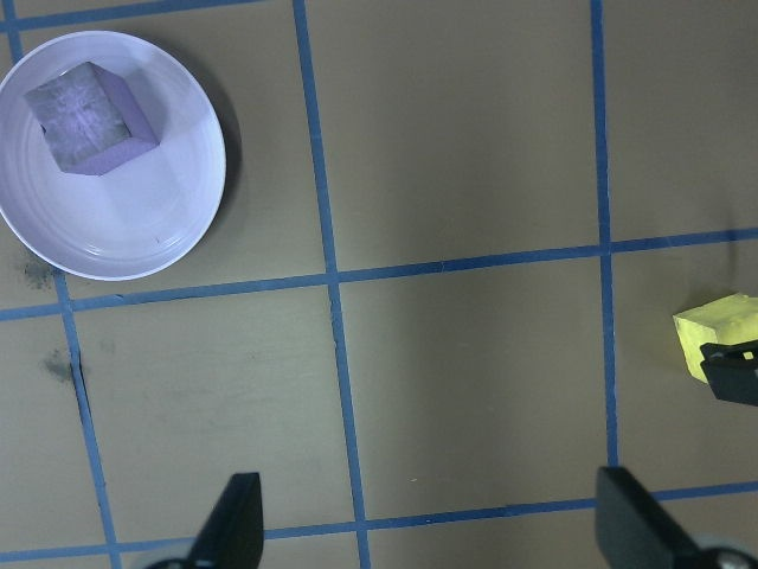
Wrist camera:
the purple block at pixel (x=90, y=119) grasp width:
3.0 in
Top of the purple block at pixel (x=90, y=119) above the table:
2.6 in
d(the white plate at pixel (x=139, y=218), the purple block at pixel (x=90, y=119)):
3.8 in
